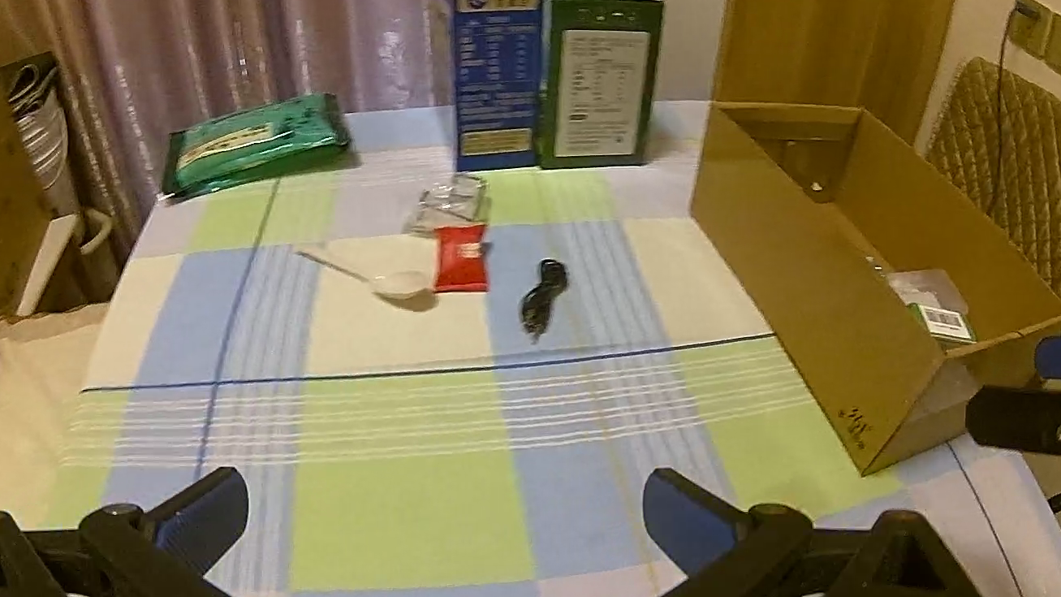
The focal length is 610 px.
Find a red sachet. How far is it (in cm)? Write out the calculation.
Pixel: (463, 271)
Edges: (460, 227), (461, 291)
Span in pixels = √((461 - 460)² + (291 - 227)²) = 64 px
Actual span ≈ 5.9 cm
Distance = focal length · actual span / span in pixels = 610 · 5.9 / 64 = 56.2 cm
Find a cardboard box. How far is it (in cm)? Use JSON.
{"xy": [824, 172], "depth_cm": 57.8}
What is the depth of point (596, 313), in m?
0.501
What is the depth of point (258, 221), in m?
0.605
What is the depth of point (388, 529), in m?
0.367
